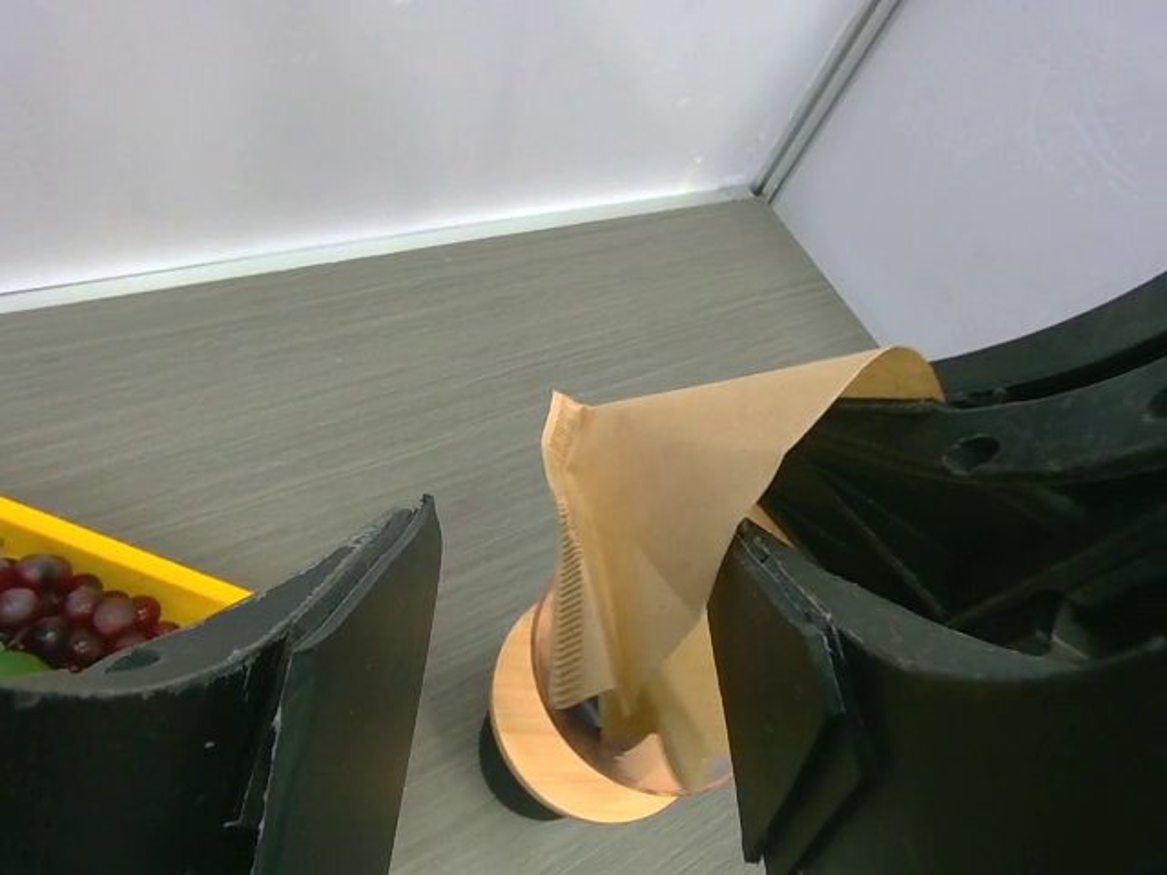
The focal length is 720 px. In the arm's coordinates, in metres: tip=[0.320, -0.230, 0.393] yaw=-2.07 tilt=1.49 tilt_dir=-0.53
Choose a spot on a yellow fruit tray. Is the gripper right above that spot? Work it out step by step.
Yellow fruit tray: pixel (188, 597)
Spot straight below the gripper: (558, 546)
Gap right in the image ≈ -0.143 m
Gap up in the image ≈ 0.097 m, ignoring height (the point only appears below the landing spot because of the viewpoint)
Image right, in the arm's axes = (cos(yaw), sin(yaw)) = (cos(-2.07), sin(-2.07)) = (-0.479, -0.878)
Image up, in the arm's axes = (-sin(yaw), cos(yaw)) = (0.878, -0.479)
Move = gap right · image right + gap up · image up = -0.143 · (-0.479, -0.878) + 0.097 · (0.878, -0.479) = (0.154, 0.079) m
New position = tip + move = (0.320, -0.230) + (0.154, 0.079) = (0.474, -0.151) m
Distance to move = √(0.154² + 0.079²) = 0.173 m
Lined up (within 0.02 m)? 0.173 ≥ 0.02, so no
